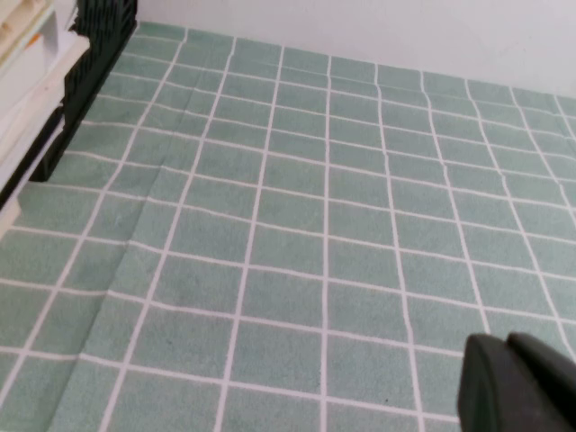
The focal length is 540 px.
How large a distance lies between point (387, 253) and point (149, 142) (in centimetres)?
15.8

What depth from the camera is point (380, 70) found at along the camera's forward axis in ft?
1.524

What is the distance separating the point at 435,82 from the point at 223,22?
18.7 centimetres

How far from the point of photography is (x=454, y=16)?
0.456 metres

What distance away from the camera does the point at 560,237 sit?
0.341m

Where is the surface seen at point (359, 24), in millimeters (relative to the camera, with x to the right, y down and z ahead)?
(67, -167, 462)

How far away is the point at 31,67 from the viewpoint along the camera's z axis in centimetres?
20.8

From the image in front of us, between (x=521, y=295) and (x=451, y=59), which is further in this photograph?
(x=451, y=59)

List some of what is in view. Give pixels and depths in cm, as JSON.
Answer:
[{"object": "holder", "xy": [99, 36], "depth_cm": 35.7}]

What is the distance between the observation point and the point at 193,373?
227 mm

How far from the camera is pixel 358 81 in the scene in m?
0.443

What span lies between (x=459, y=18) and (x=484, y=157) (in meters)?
0.139

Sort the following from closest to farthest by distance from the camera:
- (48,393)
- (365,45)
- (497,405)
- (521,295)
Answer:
(497,405)
(48,393)
(521,295)
(365,45)

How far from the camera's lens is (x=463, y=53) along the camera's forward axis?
474 millimetres

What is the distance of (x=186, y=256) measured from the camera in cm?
27.2

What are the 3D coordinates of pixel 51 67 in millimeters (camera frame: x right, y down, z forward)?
(-93, -63, 223)

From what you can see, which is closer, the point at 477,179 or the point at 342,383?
the point at 342,383

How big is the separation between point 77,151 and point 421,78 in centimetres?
29.3
